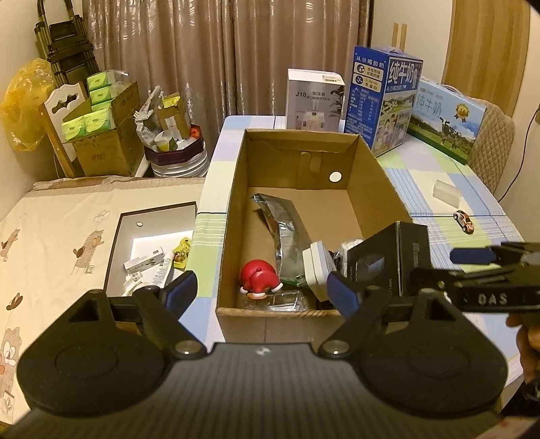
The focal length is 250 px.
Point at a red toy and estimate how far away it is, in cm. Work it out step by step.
Location: (259, 278)
Edge pixels: (240, 289), (274, 270)
Span in pixels = √((274 - 240)² + (289 - 270)²) = 39 px
Real span ≈ 4.9 cm
Depth = focal length × real span / span in pixels = 250 × 4.9 / 39 = 31.4 cm
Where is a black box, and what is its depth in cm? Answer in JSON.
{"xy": [383, 261], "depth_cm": 22.5}
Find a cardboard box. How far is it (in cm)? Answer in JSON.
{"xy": [385, 79], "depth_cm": 44.0}
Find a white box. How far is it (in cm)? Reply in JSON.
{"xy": [316, 93], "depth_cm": 53.0}
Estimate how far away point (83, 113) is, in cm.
96.0
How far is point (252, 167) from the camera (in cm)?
47.4
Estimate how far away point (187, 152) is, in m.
1.110
